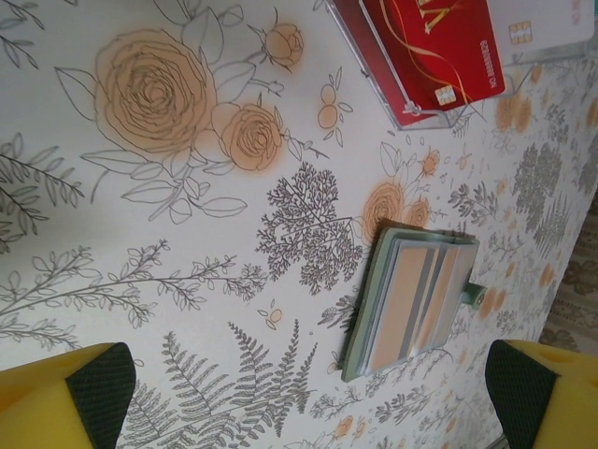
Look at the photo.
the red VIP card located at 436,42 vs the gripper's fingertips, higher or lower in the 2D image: higher
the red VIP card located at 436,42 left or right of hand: right
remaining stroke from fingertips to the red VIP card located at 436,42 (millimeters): 113
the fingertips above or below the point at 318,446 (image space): above
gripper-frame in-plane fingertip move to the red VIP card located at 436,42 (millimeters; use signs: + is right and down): 58, -75
